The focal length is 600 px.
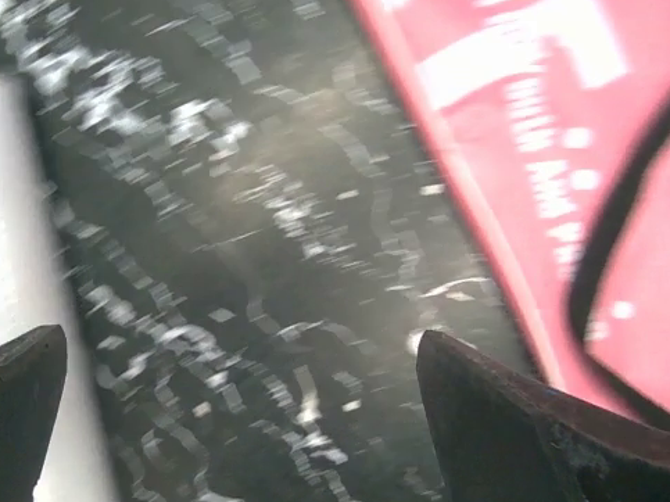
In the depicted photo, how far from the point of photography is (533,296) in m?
0.356

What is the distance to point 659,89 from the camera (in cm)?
35.6

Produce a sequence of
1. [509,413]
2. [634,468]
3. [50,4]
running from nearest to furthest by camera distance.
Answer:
1. [634,468]
2. [509,413]
3. [50,4]

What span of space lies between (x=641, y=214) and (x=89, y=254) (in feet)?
1.035

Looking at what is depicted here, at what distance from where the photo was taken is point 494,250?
355 mm

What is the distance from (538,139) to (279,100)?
14.5cm

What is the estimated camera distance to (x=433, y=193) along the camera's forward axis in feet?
1.184

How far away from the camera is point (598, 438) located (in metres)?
0.086

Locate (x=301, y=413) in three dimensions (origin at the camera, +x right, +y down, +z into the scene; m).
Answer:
(-0.021, 0.099, 0.362)

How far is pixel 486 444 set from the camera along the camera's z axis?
0.366ft

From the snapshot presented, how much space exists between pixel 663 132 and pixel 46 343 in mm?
345

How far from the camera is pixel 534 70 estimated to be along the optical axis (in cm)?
34.7

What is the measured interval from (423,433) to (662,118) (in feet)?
0.724

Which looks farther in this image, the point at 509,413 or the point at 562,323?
the point at 562,323

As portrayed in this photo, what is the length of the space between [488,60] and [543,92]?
3.5 centimetres

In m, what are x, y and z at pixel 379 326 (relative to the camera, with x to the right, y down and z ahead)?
(0.025, 0.045, 0.363)

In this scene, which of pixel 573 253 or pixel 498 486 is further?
pixel 573 253

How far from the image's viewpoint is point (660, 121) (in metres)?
0.357

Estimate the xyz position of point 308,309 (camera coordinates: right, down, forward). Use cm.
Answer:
(-1.7, 3.5, 35.8)

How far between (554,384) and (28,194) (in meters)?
0.308

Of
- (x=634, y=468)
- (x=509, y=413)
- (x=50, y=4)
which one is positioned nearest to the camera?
(x=634, y=468)

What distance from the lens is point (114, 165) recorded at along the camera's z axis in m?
0.341

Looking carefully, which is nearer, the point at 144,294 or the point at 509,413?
the point at 509,413
